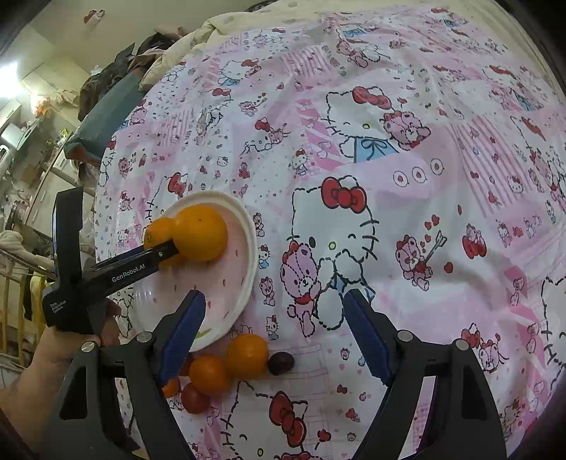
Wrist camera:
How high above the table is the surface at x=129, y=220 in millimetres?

30 millimetres

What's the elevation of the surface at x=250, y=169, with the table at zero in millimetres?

0 millimetres

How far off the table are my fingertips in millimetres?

62 millimetres

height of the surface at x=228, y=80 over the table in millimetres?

21 millimetres

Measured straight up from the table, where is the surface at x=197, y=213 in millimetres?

38 millimetres

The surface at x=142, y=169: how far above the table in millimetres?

32 millimetres

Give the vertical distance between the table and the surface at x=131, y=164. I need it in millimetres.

47 millimetres

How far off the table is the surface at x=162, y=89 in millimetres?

82 millimetres

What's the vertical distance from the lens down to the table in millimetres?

182 millimetres

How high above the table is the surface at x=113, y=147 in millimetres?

101 millimetres

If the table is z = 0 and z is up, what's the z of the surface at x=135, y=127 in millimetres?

83 millimetres

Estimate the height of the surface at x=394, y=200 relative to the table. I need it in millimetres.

0 millimetres

